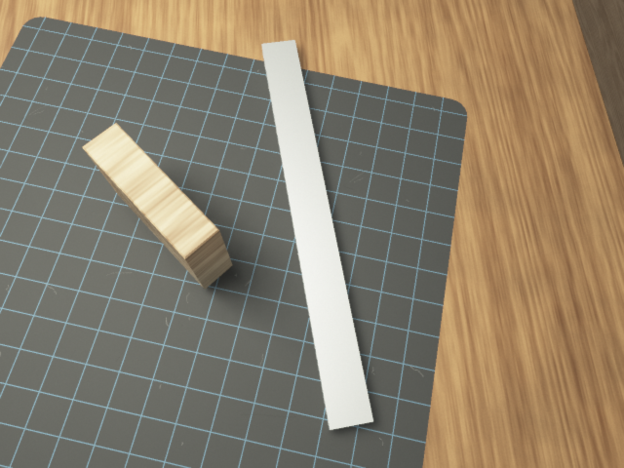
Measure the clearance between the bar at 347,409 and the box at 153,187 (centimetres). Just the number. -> 4.4
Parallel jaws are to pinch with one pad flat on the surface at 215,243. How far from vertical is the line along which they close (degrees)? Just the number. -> 90
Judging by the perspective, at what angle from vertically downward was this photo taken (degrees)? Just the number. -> 21
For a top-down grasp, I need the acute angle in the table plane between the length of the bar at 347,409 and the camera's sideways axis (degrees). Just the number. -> 80
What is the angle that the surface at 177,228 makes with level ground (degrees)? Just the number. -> 0
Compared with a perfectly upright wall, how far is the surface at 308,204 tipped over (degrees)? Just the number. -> 90
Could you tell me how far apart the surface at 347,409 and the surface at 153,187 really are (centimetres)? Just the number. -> 16.9
